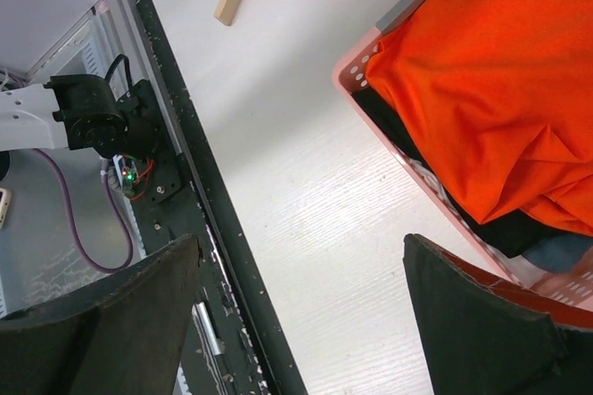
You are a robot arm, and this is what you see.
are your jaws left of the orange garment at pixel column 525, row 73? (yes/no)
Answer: Yes
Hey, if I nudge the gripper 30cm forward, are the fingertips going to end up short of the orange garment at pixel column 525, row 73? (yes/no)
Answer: No
